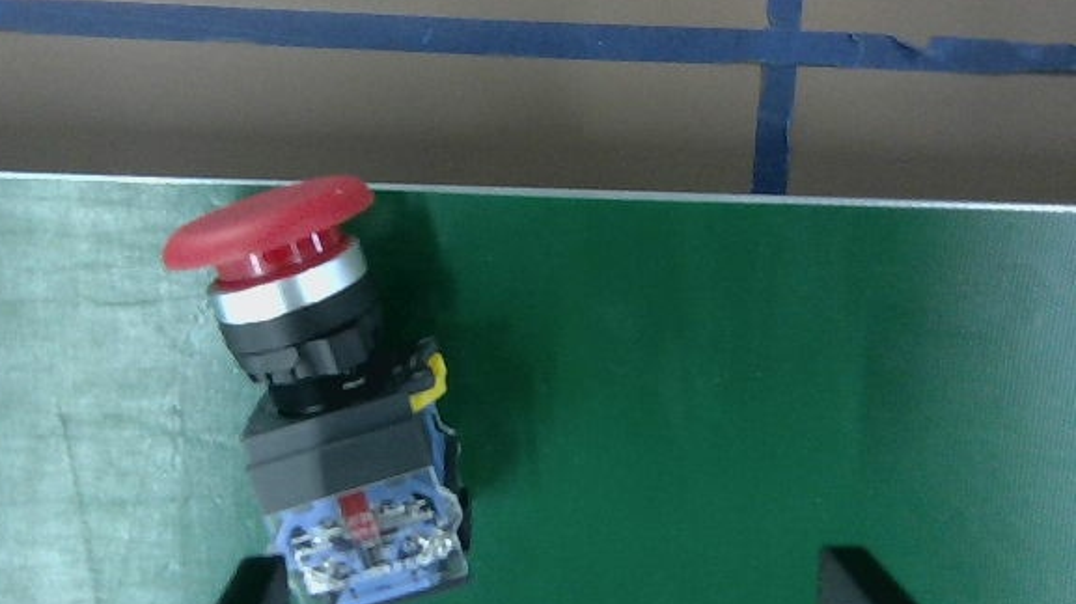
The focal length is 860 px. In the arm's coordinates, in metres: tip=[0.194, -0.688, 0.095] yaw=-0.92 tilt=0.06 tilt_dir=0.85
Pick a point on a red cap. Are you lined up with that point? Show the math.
Red cap: at (278, 232)
Going straight down, the gripper lands at: (542, 527)
Offset right in the image ≈ -0.048 m
Offset up in the image ≈ 0.064 m
Image right, in the arm's axes = (cos(yaw), sin(yaw)) = (cos(-0.92), sin(-0.92)) = (0.606, -0.796)
Image up, in the arm's axes = (-sin(yaw), cos(yaw)) = (0.796, 0.606)
Move = offset right × image right + offset up × image up = -0.048 × (0.606, -0.796) + 0.064 × (0.796, 0.606) = (0.022, 0.077) m
Target = tip + move = (0.194, -0.688) + (0.022, 0.077) = (0.216, -0.611) m
Distance to move = √(0.022² + 0.077²) = 0.080 m
Lined up (within 0.02 m)? 0.080 ≥ 0.02, so no
